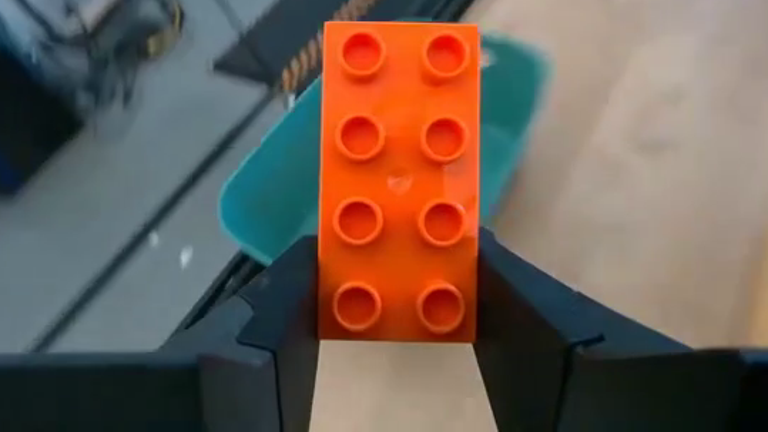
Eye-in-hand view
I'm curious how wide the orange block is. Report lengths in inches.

1.2 inches.

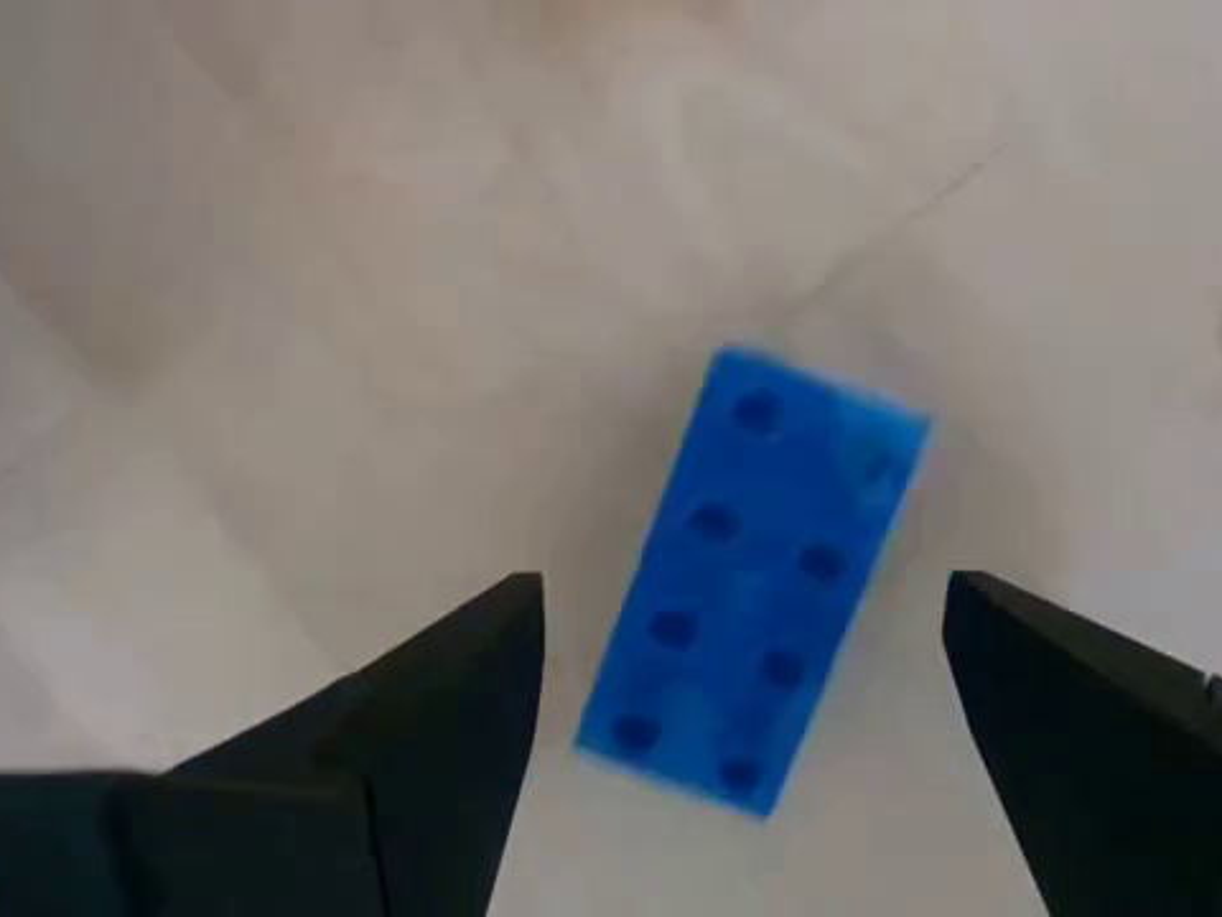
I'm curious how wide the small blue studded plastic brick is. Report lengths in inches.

1.2 inches.

